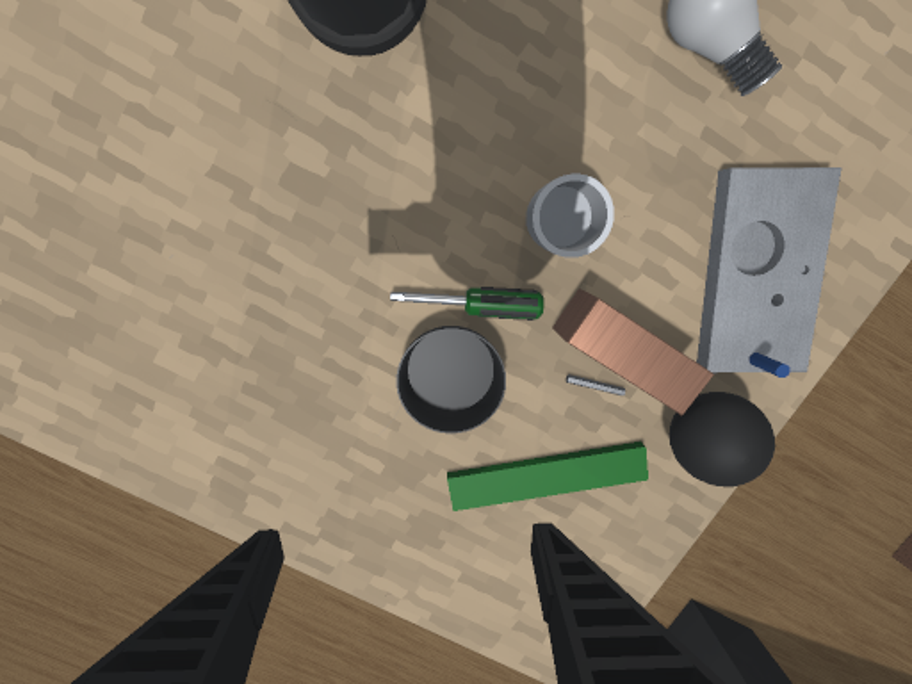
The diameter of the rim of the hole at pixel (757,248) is 3.7 centimeters.
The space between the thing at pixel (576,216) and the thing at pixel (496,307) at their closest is 2.8 centimeters.
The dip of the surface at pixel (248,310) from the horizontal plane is 0°.
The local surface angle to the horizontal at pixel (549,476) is 0°.
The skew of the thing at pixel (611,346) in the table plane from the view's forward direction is 53°.
